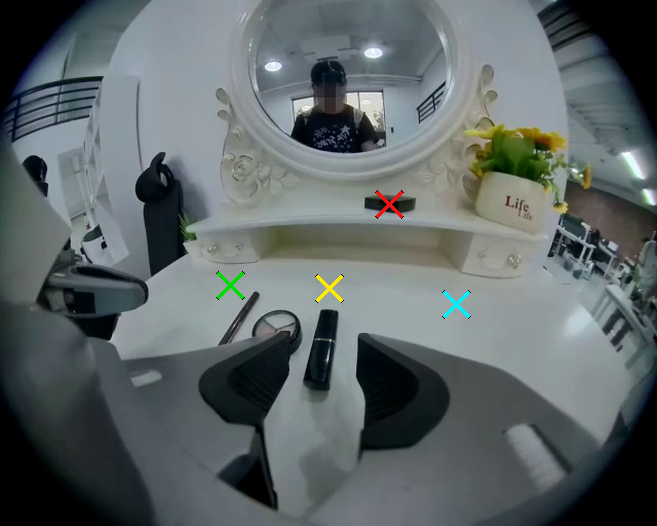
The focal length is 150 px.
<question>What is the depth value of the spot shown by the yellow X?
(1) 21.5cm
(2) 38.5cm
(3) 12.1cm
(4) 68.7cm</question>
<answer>1</answer>
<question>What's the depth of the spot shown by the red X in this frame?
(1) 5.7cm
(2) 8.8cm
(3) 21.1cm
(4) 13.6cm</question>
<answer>3</answer>
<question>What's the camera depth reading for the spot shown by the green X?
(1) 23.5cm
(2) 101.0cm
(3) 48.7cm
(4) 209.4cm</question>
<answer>1</answer>
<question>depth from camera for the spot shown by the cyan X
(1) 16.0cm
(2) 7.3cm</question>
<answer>1</answer>
